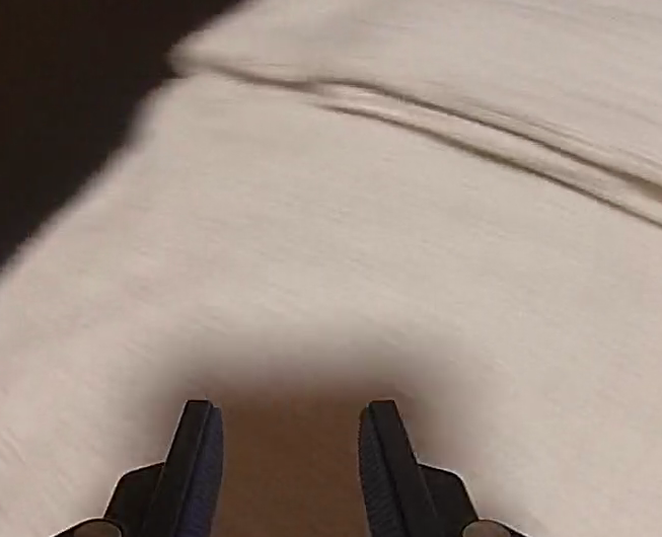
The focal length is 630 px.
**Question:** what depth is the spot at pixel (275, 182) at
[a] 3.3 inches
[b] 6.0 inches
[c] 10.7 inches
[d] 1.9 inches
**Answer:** [c] 10.7 inches

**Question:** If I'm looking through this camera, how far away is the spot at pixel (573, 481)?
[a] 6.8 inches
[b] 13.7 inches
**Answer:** [a] 6.8 inches

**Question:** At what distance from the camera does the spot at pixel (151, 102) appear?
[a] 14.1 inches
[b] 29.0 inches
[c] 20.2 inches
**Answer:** [a] 14.1 inches

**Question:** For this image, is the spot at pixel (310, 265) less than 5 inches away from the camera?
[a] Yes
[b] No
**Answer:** [b] No

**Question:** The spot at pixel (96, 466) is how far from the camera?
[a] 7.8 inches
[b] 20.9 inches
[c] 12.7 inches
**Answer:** [a] 7.8 inches

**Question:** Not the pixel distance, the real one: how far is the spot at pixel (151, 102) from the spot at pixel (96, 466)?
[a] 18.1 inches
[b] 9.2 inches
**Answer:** [b] 9.2 inches

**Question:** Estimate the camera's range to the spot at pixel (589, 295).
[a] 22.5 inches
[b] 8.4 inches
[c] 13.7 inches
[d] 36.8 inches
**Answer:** [b] 8.4 inches

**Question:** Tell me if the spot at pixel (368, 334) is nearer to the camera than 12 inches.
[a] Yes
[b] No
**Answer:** [a] Yes

